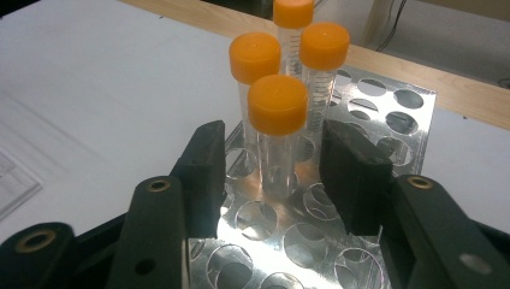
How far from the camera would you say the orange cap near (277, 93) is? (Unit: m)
About 0.09 metres.
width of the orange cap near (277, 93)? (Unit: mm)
I'd estimate 19 millimetres.
